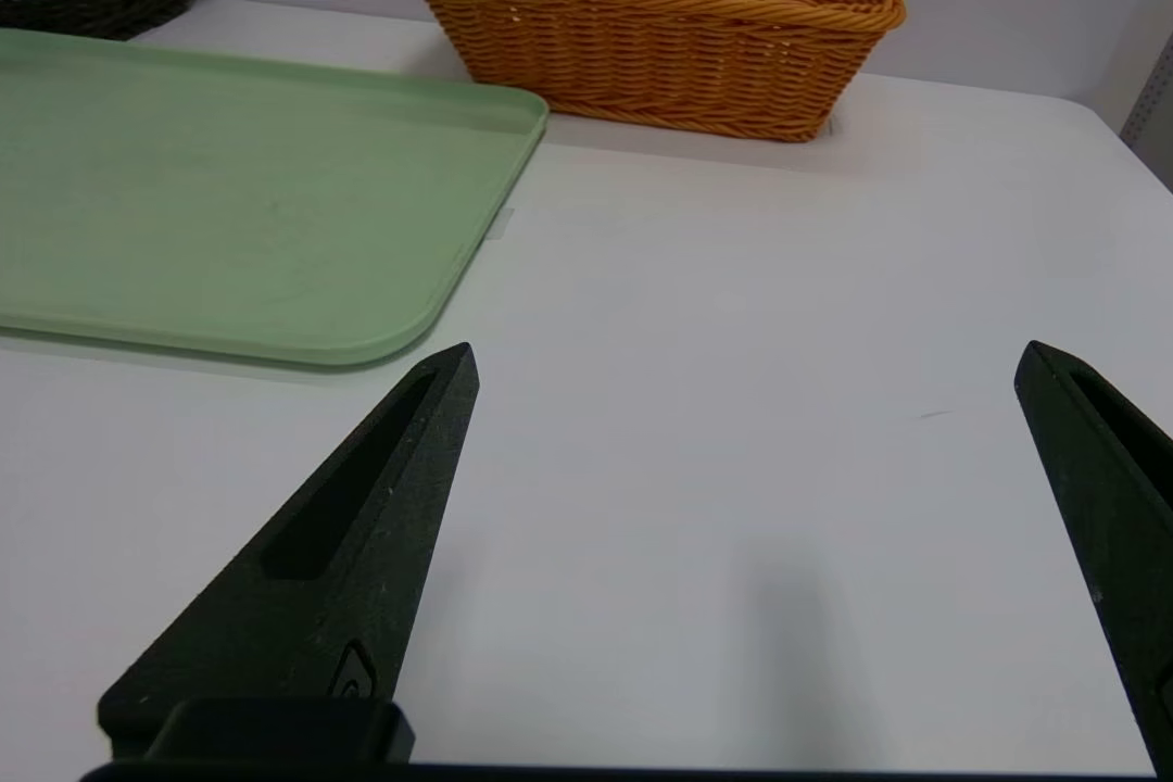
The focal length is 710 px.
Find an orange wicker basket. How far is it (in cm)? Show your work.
Position in the image: (718, 66)
Edge pixels: (469, 70), (856, 70)
Size in pixels = 856 − 469 = 387 px
True size ≈ 24.0 cm
Depth = focal length × true size / size in pixels = 710 × 24.0 / 387 = 44.0 cm
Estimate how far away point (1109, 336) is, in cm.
32.4
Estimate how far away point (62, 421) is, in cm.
23.1
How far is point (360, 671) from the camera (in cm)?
7.3
